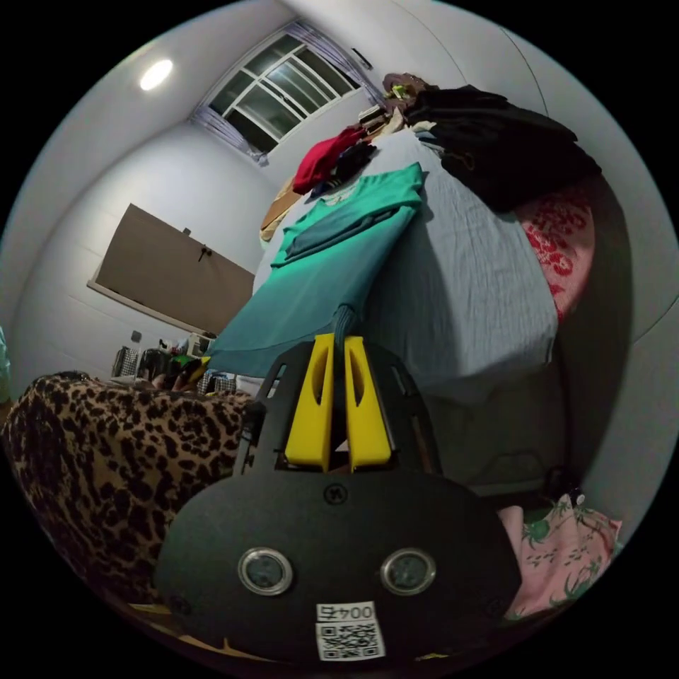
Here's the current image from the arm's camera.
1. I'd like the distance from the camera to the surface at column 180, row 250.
149.4 cm
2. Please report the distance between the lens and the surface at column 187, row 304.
177.4 cm
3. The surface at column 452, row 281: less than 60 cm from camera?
Yes
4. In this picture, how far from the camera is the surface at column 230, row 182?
237.9 cm
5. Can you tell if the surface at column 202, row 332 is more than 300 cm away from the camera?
No
